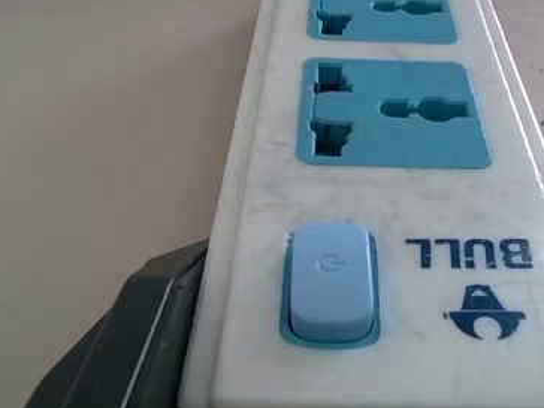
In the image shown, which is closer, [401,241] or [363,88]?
[401,241]

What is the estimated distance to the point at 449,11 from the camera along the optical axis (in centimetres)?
13.8

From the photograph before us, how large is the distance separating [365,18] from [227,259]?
7.7cm

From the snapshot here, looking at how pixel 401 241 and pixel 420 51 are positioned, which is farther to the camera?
pixel 420 51

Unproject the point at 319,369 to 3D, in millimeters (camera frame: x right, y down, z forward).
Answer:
(6, 20, 71)

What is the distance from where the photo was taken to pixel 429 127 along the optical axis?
10.5 cm

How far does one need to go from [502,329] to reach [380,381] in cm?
1.8

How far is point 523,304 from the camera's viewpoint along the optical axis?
7.5 cm

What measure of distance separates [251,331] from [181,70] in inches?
4.52

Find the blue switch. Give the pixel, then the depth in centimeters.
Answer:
(331,284), 7.7 centimeters

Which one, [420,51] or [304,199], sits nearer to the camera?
[304,199]

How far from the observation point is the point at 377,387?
0.069 m

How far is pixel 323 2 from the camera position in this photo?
144mm

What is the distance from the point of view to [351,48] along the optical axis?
12.6 cm

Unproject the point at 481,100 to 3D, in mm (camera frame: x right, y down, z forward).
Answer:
(41, -20, 111)

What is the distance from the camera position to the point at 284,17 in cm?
13.8

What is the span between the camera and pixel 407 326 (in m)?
0.074

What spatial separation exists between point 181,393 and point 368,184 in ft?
0.143
